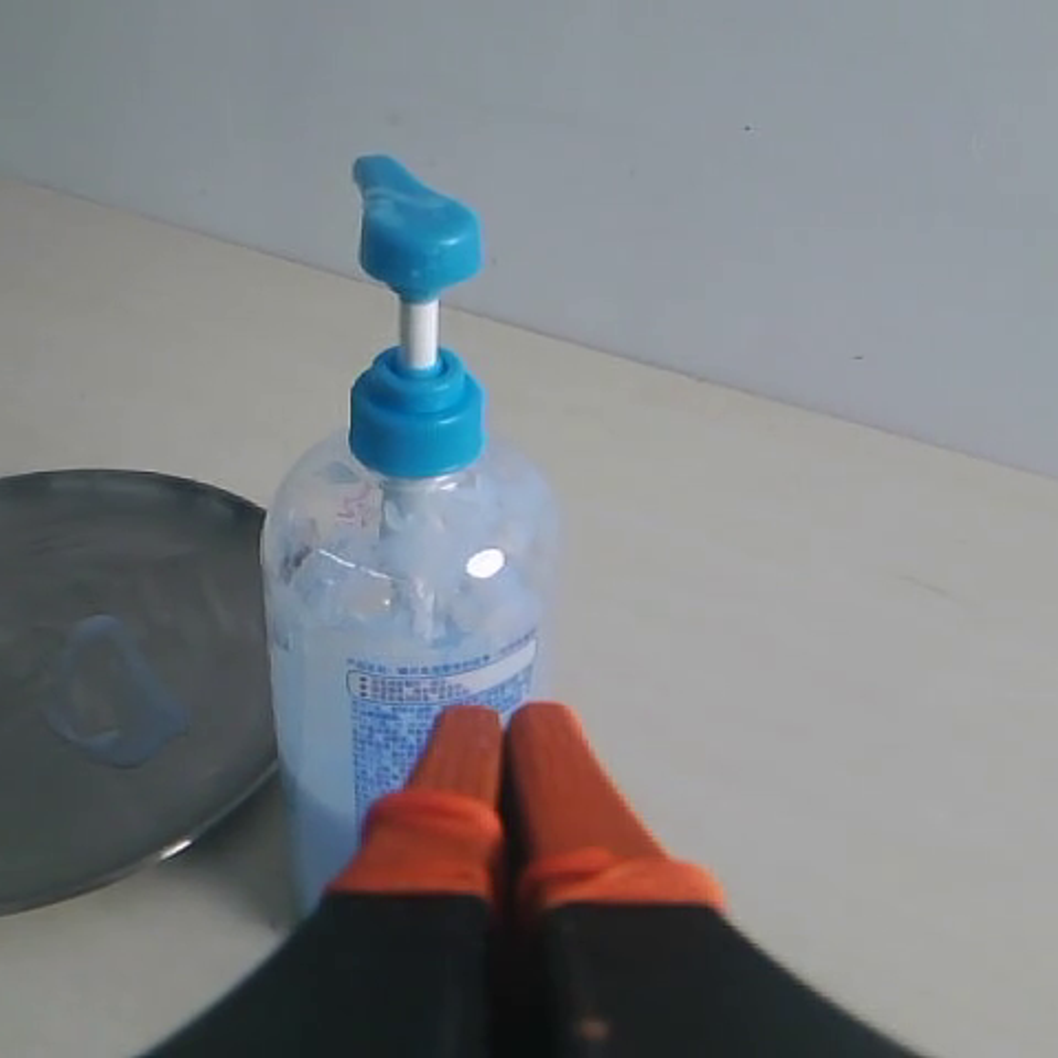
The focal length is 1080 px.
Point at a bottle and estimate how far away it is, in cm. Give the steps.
Location: (413, 527)
Opposite edges: (264, 540), (554, 515)
Apparent size = √((554 - 264)² + (540 - 515)²) = 291 px
Actual size ≈ 8.1 cm
Depth = focal length × actual size / apparent size = 1080 × 8.1 / 291 = 30.1 cm
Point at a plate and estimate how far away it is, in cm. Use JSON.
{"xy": [31, 660], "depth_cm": 48.3}
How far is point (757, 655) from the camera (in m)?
0.506
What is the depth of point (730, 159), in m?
0.622
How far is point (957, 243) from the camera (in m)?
0.587
